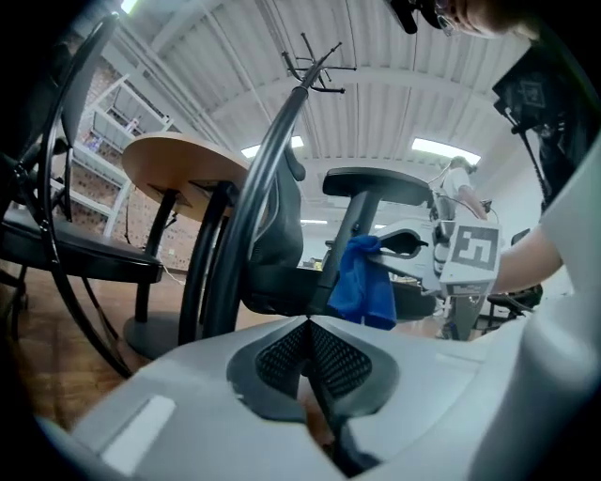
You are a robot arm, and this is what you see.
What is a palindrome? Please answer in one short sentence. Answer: A palindrome is a word or phrase that reads the same forwards and backwards.
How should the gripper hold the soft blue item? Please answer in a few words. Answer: Pinch a fold firmly
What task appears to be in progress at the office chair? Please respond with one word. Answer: Wiping
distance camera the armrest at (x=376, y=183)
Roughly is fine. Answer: Around 0.27 metres
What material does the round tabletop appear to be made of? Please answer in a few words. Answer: Wood or wood laminate
